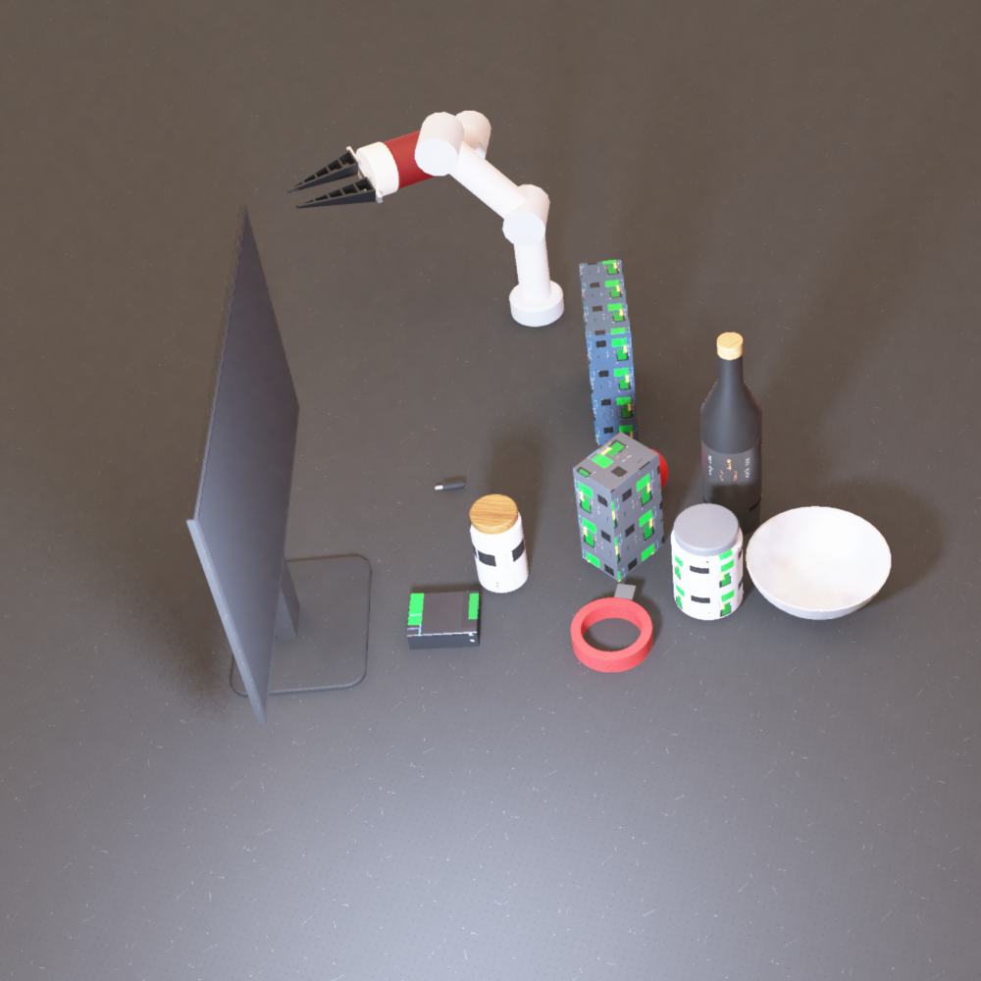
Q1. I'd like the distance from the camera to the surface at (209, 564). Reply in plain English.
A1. 5.3 feet, roughly.

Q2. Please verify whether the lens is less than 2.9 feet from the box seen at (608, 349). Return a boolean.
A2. False

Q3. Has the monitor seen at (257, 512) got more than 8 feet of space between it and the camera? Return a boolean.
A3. False

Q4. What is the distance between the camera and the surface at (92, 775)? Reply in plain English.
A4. About 6.4 feet from the camera.

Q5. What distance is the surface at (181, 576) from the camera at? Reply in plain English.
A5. 7.1 feet from the camera.

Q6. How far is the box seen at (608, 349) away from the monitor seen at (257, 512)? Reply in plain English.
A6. Somewhere around 1.8 feet.

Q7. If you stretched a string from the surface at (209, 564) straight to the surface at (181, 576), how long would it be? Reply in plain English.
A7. Best guess: 1.9 feet.

